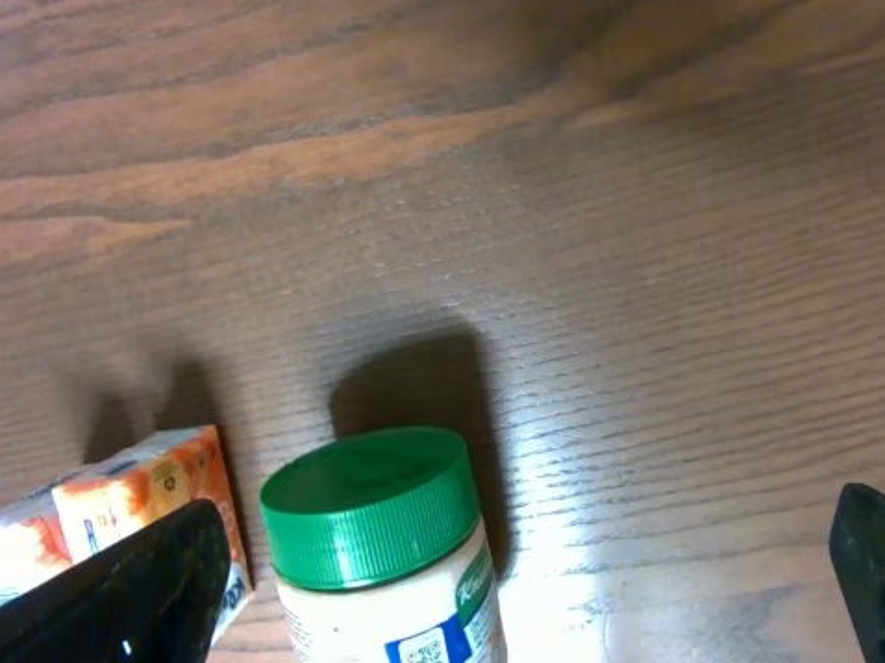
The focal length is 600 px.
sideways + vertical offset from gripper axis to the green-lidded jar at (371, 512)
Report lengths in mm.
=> It's 39 mm left and 39 mm down in the gripper's frame.
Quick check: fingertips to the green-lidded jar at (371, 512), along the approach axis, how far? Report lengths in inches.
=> The green-lidded jar at (371, 512) is 2.0 in ahead.
